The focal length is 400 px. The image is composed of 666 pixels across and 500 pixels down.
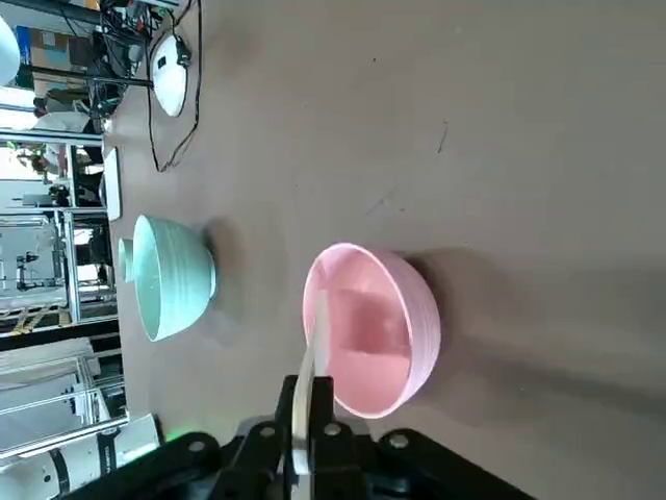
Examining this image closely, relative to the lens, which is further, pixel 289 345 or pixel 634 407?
pixel 289 345

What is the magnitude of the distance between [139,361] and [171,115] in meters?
0.88

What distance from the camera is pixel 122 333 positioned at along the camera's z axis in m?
1.58

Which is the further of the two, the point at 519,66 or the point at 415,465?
the point at 519,66

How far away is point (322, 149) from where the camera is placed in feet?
1.27

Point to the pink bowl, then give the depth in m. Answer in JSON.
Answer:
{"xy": [401, 340], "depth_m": 0.302}

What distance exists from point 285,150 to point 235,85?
0.17m

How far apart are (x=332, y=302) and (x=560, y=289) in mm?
165

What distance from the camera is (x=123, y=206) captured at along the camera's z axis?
1336mm

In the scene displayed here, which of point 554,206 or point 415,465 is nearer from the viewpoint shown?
point 415,465

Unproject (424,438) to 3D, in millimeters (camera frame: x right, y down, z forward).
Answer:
(23, 48, 104)

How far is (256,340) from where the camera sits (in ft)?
1.78

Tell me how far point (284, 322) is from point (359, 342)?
0.17 m

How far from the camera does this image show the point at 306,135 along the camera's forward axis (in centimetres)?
40.6

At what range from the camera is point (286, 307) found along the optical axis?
1.529 feet

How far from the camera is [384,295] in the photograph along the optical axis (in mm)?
312

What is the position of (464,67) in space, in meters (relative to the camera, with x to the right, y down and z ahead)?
(0.082, -0.117, 0.253)

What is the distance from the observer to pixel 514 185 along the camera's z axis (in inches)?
9.16

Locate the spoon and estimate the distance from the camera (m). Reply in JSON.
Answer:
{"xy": [301, 413], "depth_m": 0.121}
